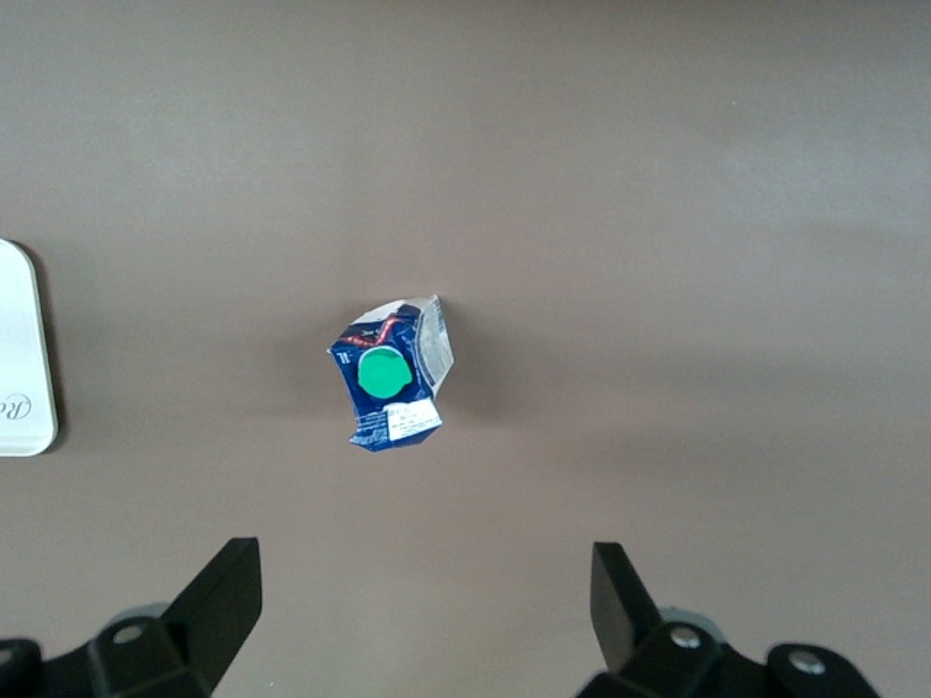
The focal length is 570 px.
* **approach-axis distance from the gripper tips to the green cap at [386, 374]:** 21.1 cm
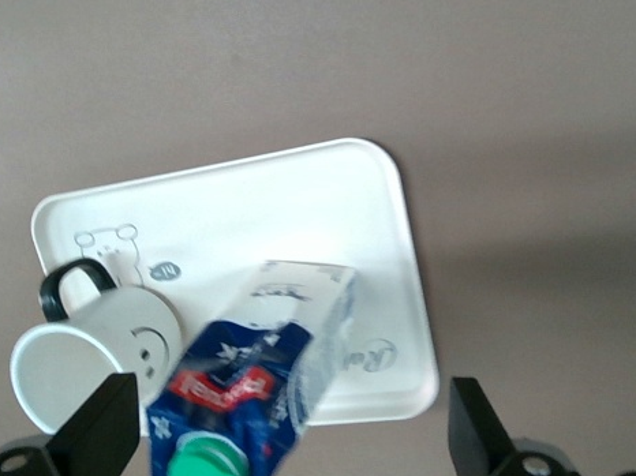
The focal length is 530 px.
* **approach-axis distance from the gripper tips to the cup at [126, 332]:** 20.7 cm
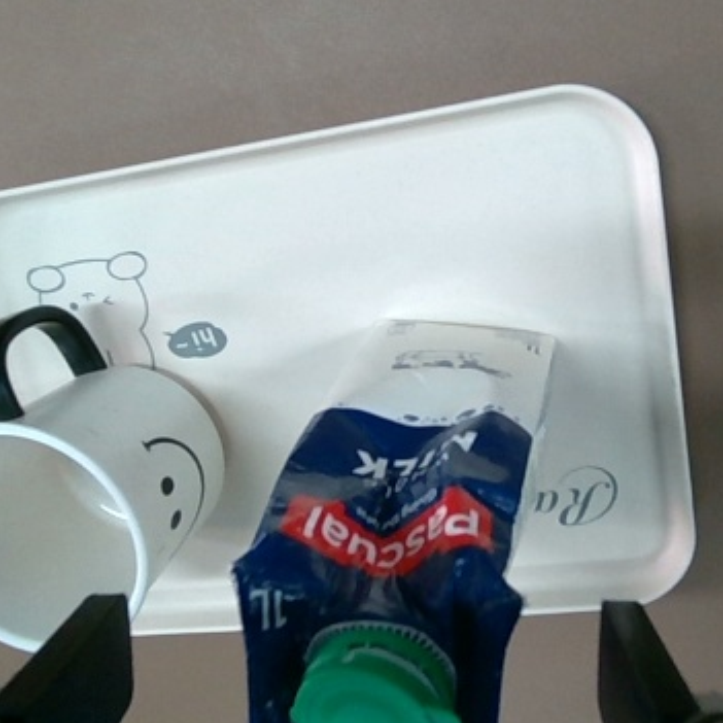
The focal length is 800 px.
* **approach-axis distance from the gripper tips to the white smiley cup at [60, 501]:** 19.5 cm
